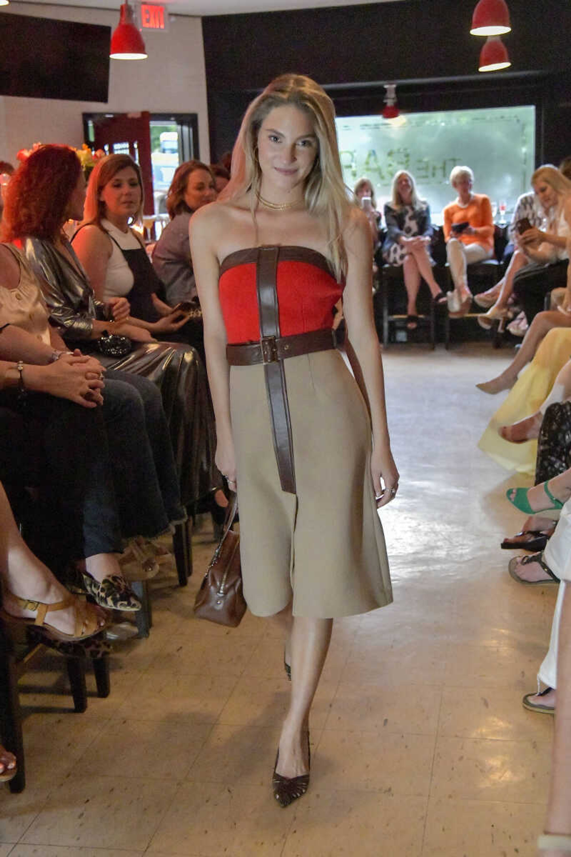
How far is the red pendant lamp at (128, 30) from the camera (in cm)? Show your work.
Edge pixels: (128, 0), (127, 60)
Real size ~ 40.1 cm
Apparent size = sqrt((128 - 127)**2 + (60 - 0)**2) = 60 px
Focal length ~ 970 px
Distance from the camera = focal length * real size / apparent size = 970 * 40.1 / 60 = 648.3 cm
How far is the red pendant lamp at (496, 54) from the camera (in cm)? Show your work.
Edge pixels: (494, 37), (494, 71)
Real size ~ 26.3 cm
Apparent size = 71 - 37 = 34 px
Distance from the camera = focal length * real size / apparent size = 970 * 26.3 / 34 = 750.3 cm
